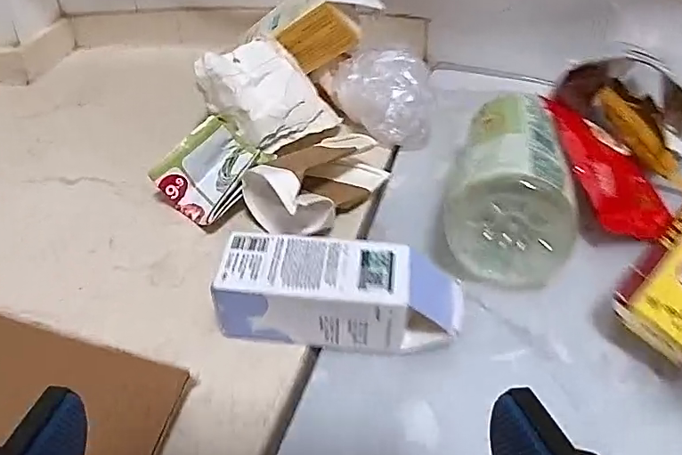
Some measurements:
**What's the small box at (x=311, y=291)'s width (cm)? No need to be exact.**
5 cm

**How long is the small box at (x=311, y=291), measured along its longest visible side (cm)? No need to be exact.**
12 cm

**Pick the nearer of the small box at (x=311, y=291) and the red snack bag.**
the small box

